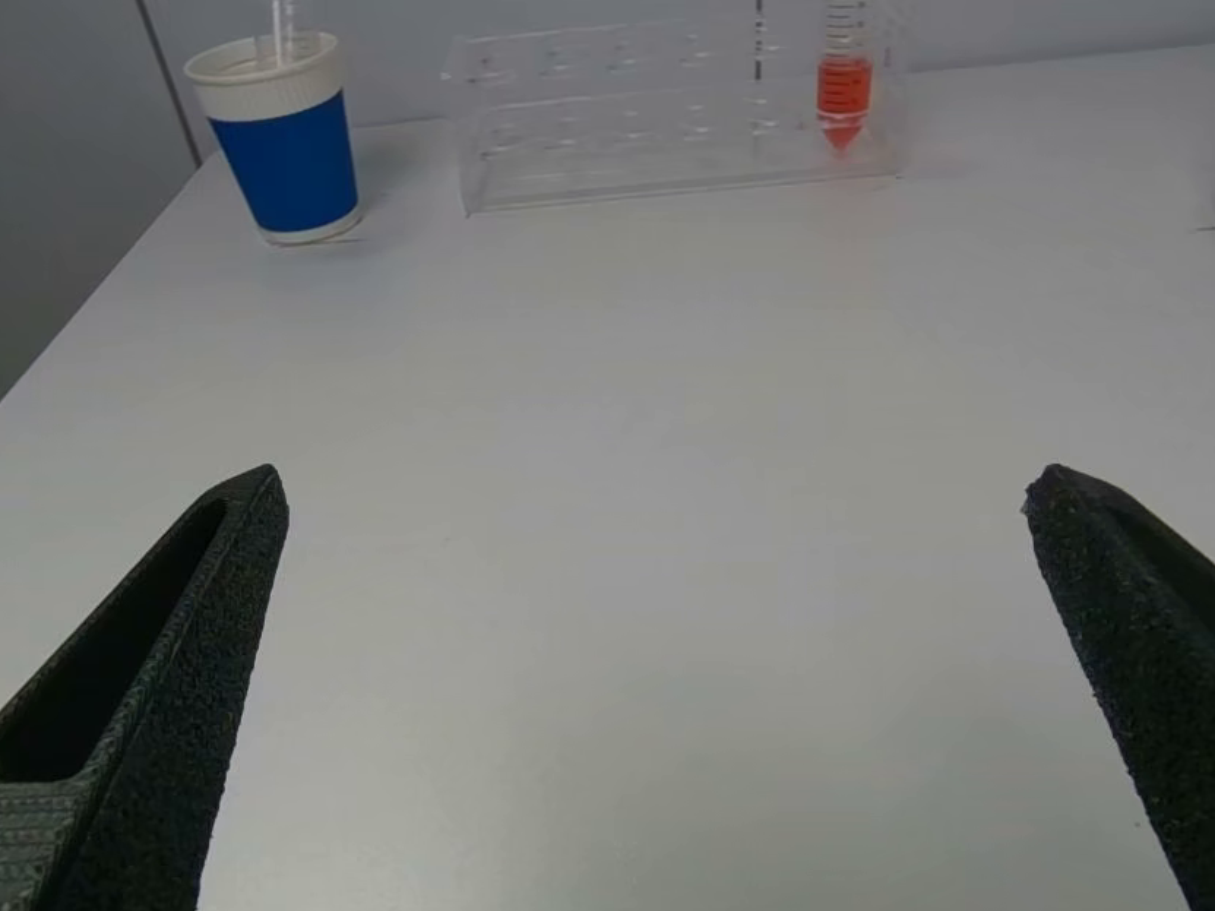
Which side of the apparently emptied test tube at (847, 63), right or left, should a spoon go if it must sit between the apparently emptied test tube and the blue paper cup in the picture? left
Suppose the image were accidentally flipped horizontally. Would the blue paper cup then show up to the right or left of the apparently emptied test tube? right
